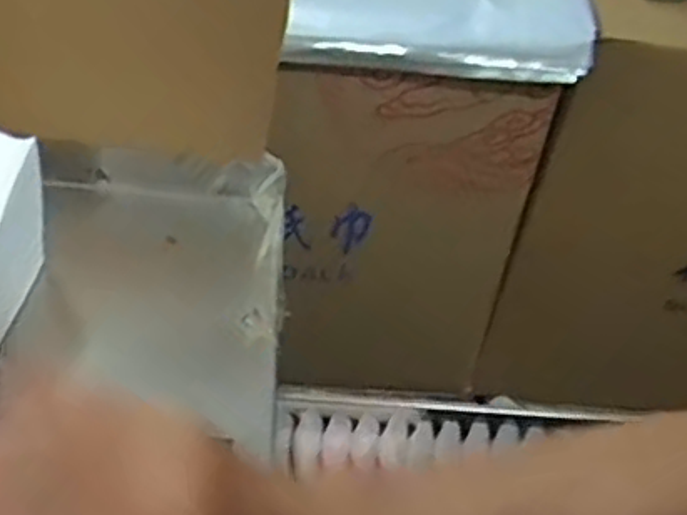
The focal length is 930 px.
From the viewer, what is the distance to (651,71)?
0.627m

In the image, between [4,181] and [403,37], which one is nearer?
[4,181]

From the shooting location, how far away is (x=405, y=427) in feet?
1.652

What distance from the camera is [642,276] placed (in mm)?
755

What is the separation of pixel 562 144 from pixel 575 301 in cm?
15.4

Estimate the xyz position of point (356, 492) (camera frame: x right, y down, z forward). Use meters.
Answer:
(0.005, 0.086, 0.339)

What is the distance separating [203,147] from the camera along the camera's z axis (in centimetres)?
54.5

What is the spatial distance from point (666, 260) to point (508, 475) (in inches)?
16.70

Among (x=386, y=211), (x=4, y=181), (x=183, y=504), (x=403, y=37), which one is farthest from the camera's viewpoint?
(x=386, y=211)

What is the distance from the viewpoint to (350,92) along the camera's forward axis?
25.02 inches

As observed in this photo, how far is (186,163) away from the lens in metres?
0.552

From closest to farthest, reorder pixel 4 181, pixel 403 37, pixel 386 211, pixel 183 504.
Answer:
pixel 183 504 → pixel 4 181 → pixel 403 37 → pixel 386 211

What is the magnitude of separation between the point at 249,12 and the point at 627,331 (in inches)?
17.93

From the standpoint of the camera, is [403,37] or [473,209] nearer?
[403,37]

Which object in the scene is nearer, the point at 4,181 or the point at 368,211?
the point at 4,181

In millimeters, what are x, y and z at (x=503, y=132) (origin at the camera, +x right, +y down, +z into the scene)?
(111, -86, 659)

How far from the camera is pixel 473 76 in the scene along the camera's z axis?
620 mm

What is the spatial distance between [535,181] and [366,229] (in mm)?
129

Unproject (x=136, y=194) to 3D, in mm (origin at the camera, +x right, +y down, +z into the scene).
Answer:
(-126, -38, 557)

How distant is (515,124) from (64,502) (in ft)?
1.492

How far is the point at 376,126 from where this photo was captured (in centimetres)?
65.8

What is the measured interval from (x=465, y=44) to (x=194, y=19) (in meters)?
0.200

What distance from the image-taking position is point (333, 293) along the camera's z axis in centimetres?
75.1
